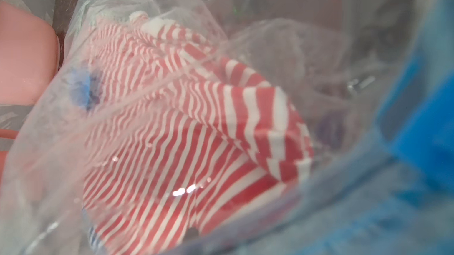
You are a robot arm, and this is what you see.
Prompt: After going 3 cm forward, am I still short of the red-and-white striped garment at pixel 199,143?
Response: yes

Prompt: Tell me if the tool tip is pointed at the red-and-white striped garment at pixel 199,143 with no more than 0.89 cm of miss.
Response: no

